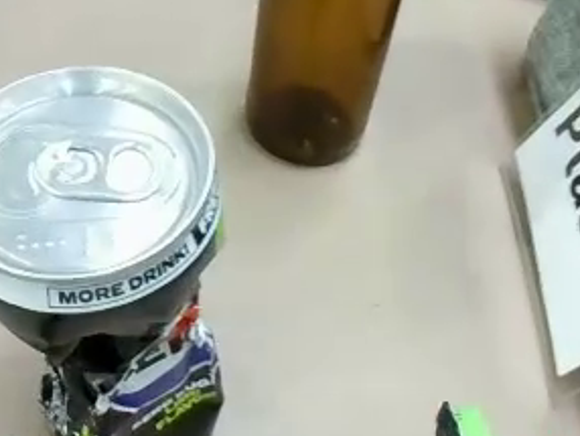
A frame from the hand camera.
viewer distance to the black can @ (x=92, y=282) = 0.124 m
the surface at (x=173, y=270) depth = 0.131 m
depth to the surface at (x=183, y=230) = 0.131 m
the surface at (x=420, y=159) camera range = 0.327 m
d(the black can @ (x=92, y=282), the surface at (x=173, y=270)) = 0.015 m
the surface at (x=92, y=301) depth value = 0.124 m
closer one (the surface at (x=514, y=112), the surface at (x=455, y=1)) = The surface at (x=514, y=112)
